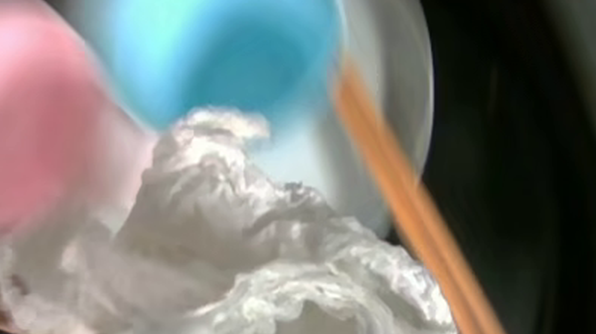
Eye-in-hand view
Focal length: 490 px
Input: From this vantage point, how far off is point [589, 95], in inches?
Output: The depth is 7.9 in.
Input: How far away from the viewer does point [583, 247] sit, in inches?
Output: It's roughly 7.7 in from the lens.
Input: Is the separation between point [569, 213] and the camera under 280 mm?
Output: Yes
